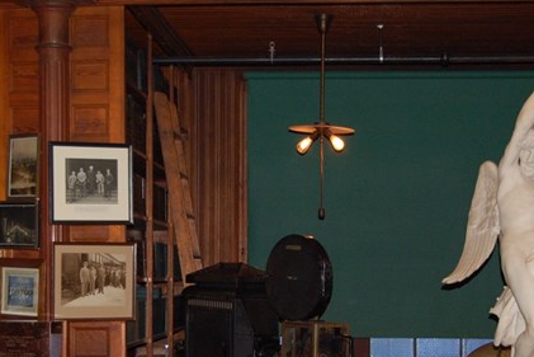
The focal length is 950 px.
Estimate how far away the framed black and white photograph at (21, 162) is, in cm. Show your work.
Opposite edges: (23, 134), (22, 198)
Real size ≈ 38.2 cm
Apparent size = sqrt((23 - 22)^2 + (198 - 134)^2) = 64 px
Depth = focal length * real size / apparent size = 950 * 38.2 / 64 = 567.0 cm
